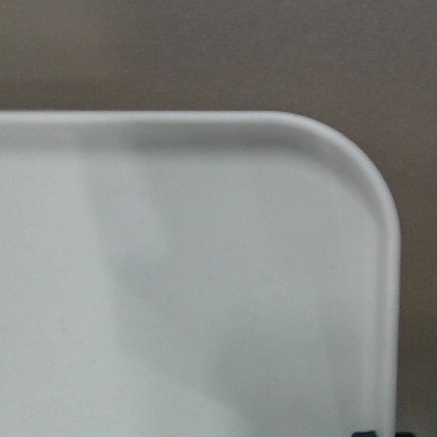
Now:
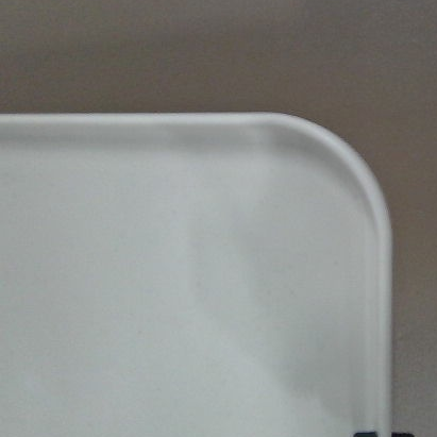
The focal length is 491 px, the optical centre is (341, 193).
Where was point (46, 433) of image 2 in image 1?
out of view
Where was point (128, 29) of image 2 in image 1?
out of view
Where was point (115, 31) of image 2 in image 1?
out of view
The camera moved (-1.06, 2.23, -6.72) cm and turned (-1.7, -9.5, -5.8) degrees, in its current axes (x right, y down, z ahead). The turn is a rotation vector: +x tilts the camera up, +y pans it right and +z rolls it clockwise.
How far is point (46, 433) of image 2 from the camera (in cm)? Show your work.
Match in image 1: out of view, so can't triangulate
Estimated depth: about 21.3 cm
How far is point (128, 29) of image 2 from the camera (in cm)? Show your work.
Match in image 1: out of view, so can't triangulate
Estimated depth: about 23.8 cm
